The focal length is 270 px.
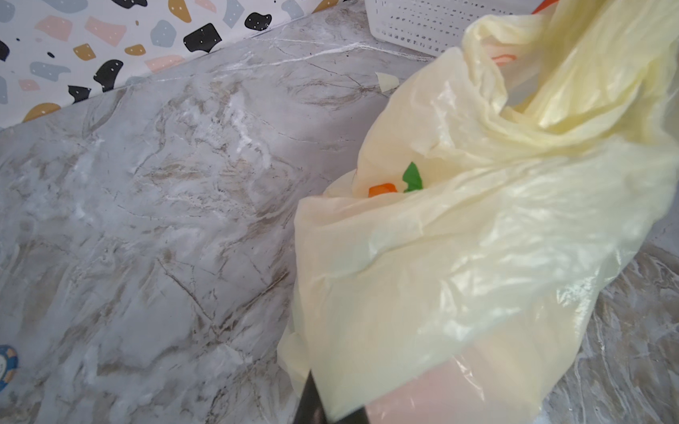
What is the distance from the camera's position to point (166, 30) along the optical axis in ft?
1.362

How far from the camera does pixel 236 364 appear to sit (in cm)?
23.3

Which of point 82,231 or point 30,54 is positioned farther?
point 30,54

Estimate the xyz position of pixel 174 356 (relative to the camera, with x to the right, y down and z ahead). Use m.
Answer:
(-0.148, 0.121, 0.236)

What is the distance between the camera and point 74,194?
12.39 inches

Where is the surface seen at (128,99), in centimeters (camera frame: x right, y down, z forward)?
(-30.4, -15.1, 38.7)

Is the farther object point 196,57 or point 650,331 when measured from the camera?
point 196,57

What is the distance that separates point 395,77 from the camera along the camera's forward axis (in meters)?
0.401

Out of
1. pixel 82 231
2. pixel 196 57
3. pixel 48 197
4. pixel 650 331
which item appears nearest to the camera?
pixel 650 331

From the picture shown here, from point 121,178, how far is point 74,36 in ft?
0.688

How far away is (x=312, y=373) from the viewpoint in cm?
7.2

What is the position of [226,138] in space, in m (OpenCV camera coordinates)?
(-0.148, -0.089, 0.352)

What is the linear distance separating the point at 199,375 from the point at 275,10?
0.528 meters

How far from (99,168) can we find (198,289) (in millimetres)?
213

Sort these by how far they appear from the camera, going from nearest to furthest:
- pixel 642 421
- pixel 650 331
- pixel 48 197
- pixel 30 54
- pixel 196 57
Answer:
pixel 642 421
pixel 650 331
pixel 48 197
pixel 30 54
pixel 196 57

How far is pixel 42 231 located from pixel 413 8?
0.509 metres

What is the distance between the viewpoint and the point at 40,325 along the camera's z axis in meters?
0.248

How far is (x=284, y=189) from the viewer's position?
0.315 metres

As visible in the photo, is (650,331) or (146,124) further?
(146,124)

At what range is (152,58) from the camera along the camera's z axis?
0.428 meters

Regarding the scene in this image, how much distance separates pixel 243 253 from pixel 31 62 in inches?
15.48

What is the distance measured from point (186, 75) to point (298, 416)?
1.569ft

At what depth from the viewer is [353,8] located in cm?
48.6
